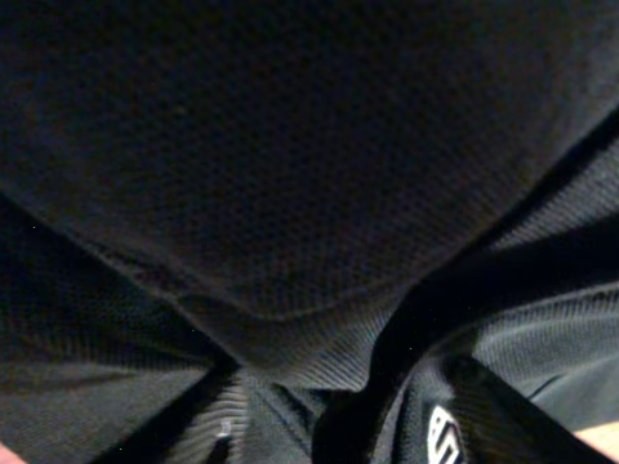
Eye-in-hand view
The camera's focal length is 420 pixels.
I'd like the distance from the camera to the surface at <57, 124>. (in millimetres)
67 mm.
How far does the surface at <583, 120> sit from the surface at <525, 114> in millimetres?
15 mm.
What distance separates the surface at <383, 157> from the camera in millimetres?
69 mm.
